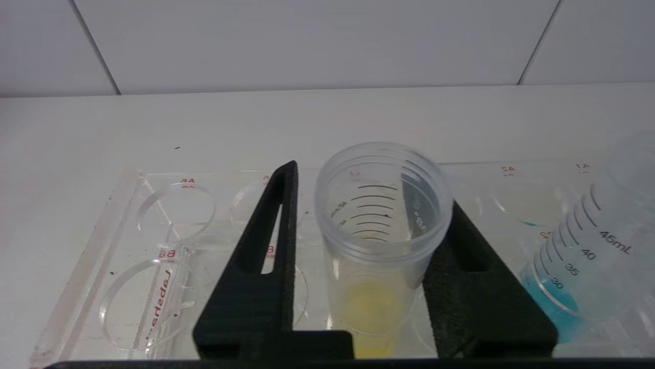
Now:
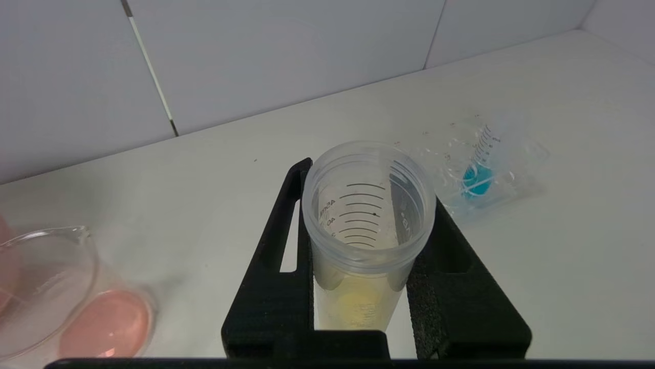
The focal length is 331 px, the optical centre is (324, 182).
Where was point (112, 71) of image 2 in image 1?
out of view
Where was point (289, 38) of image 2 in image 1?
out of view
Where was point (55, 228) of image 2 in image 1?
out of view
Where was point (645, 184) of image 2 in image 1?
out of view
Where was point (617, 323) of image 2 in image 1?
out of view
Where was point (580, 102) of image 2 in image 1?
out of view
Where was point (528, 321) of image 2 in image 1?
out of view
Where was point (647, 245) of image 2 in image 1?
out of view
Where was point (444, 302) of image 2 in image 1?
on the gripper
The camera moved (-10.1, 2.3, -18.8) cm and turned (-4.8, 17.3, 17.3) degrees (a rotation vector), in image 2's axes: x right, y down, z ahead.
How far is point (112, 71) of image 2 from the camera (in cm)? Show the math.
In image 1: out of view, so can't triangulate
Depth ≈ 33.4 cm
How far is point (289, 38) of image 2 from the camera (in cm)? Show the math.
In image 1: out of view, so can't triangulate
Depth ≈ 39.9 cm
